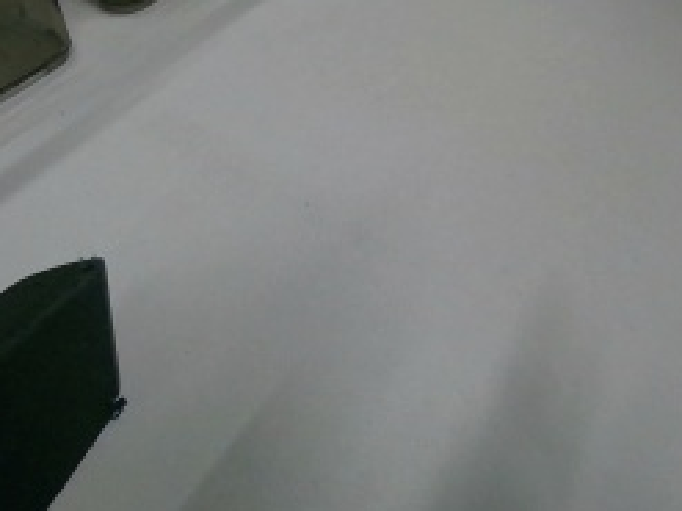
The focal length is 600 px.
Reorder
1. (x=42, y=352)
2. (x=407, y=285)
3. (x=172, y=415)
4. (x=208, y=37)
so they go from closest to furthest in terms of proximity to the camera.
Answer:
(x=42, y=352)
(x=172, y=415)
(x=407, y=285)
(x=208, y=37)

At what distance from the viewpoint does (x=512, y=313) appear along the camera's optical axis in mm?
148

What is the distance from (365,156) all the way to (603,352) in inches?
3.29

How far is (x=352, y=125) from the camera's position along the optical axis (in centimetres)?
18.4

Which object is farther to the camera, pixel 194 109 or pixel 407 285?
pixel 194 109

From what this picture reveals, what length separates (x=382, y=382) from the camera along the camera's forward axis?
0.134 meters

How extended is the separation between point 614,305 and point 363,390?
0.228ft

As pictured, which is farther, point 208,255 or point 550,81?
point 550,81

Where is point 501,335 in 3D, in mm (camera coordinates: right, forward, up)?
(39, 144, -19)

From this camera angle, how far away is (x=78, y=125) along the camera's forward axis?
17.5 centimetres

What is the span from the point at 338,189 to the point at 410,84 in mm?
54

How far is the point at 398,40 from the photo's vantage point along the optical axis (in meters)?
0.212

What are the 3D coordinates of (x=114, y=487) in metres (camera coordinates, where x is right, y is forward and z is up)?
(-0.044, 0.117, -0.045)

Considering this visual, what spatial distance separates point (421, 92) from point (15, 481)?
0.540ft

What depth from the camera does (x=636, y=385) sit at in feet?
0.453

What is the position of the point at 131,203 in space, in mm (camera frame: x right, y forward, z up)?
(-56, 159, 14)

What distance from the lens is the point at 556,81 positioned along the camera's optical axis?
0.206 meters

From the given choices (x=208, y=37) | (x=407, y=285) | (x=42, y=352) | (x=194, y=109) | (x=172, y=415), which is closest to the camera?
(x=42, y=352)

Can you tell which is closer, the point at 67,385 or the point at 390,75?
the point at 67,385

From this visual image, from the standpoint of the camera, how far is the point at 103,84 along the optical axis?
187 mm

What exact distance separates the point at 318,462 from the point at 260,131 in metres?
0.099

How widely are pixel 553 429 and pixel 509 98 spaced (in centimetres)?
11.4

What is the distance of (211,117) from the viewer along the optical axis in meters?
0.181
